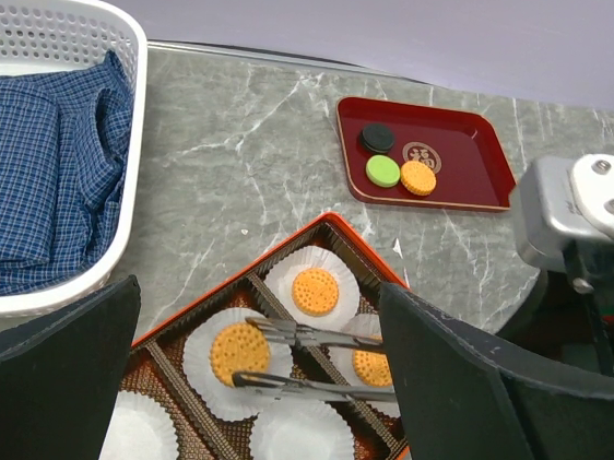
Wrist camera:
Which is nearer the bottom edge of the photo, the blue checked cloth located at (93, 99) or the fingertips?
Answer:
The fingertips.
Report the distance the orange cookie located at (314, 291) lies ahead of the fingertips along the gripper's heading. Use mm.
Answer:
151
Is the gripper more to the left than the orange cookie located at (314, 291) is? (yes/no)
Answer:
Yes.
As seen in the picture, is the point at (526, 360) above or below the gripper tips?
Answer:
Below.
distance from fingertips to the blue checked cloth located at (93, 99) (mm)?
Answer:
344
